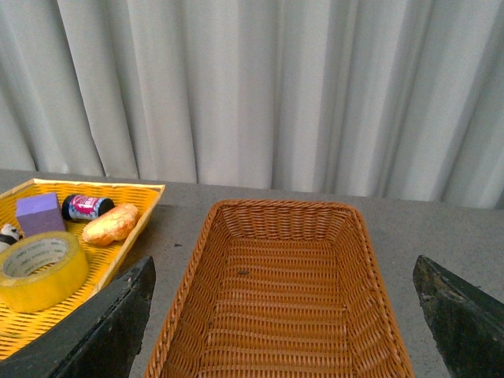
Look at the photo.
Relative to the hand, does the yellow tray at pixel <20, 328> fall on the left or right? left
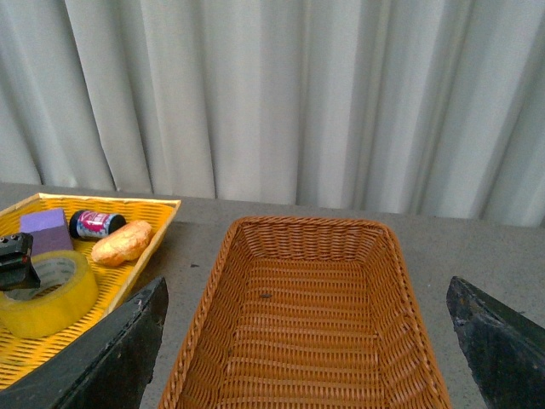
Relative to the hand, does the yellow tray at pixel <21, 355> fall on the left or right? left
